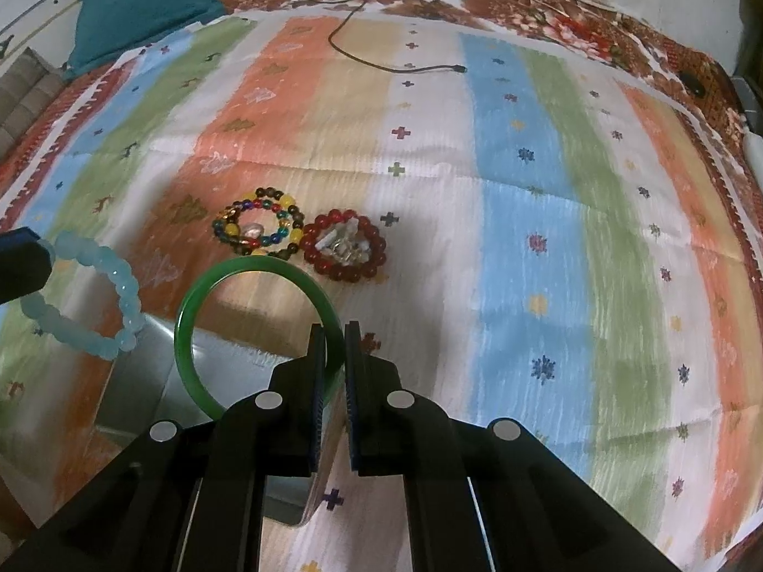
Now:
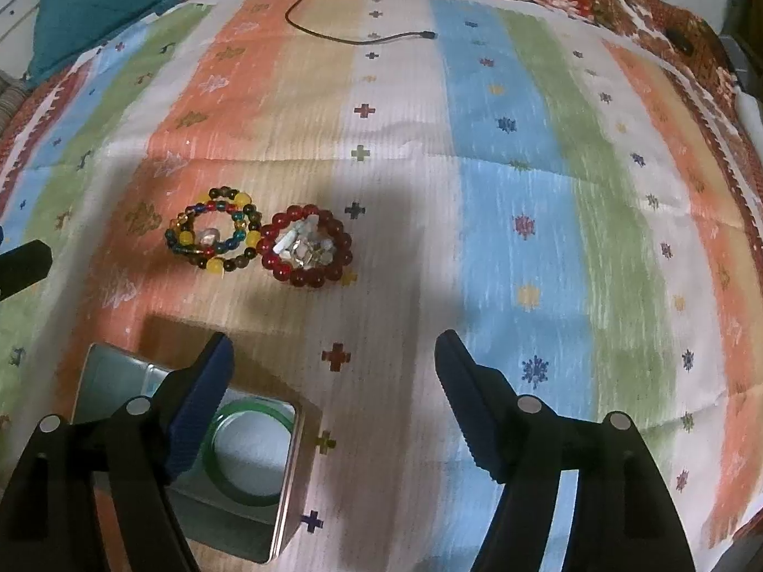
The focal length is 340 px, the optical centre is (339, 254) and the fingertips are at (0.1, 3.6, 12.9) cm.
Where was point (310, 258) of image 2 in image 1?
[349, 255]
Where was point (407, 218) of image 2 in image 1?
[435, 230]
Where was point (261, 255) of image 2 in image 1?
[303, 251]
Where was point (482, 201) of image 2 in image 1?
[501, 220]
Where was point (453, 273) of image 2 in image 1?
[474, 280]
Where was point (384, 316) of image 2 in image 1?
[412, 312]
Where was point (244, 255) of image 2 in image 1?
[287, 250]
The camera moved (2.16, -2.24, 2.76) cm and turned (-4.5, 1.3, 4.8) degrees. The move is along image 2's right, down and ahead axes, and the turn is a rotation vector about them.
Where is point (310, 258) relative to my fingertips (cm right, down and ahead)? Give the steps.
Same point in image 1: (349, 255)
Lens distortion: small
Corrected for the turn = (349, 255) rotated by (4.5, -1.3, -4.8) degrees = (340, 228)
Parallax in x = 340 − 310 = 30 px
Pixels from centre = 340 − 339 = 1 px
Depth = (focal length × move right − pixels from centre × move ahead) ÷ parallax = (340 × 2.16 − 1 × 2.76) ÷ 30 = (734.4 − 2.76) ÷ 30 = 731.64 ÷ 30 = 24.4 cm
Right of the camera = (x − centre x) × depth ÷ focal length = (310 − 339) × 24.4 ÷ 340 = -2.1 cm
Down from the camera = (y − centre y) × depth ÷ focal length = (258 − 254) × 24.4 ÷ 340 = 0.3 cm
Offset = (right, down, depth) − fingertips = (-2.1, 0.3, 24.4) − (0.1, 3.6, 12.9) = (-2.2, -3.3, 11.5) cm
Between the fingers? no
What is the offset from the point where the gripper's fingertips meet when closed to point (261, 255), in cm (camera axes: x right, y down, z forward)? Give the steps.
Same point in image 1: (303, 251)
Lens distortion: small
Corrected for the turn = (303, 251) rotated by (4.5, -1.3, -4.8) degrees = (294, 228)
Parallax in x = 294 − 261 = 33 px
Pixels from centre = 294 − 339 = -45 px
Depth = (focal length × move right − pixels from centre × move ahead) ÷ parallax = (340 × 2.16 − (-45) × 2.76) ÷ 33 = (734.4 − (-124.2)) ÷ 33 = 858.6 ÷ 33 = 26.0 cm
Right of the camera = (x − centre x) × depth ÷ focal length = (261 − 339) × 26.0 ÷ 340 = -6.0 cm
Down from the camera = (y − centre y) × depth ÷ focal length = (255 − 254) × 26.0 ÷ 340 = 0.1 cm
Offset = (right, down, depth) − fingertips = (-6.0, 0.1, 26.0) − (0.1, 3.6, 12.9) = (-6.1, -3.5, 13.1) cm
Between the fingers? no
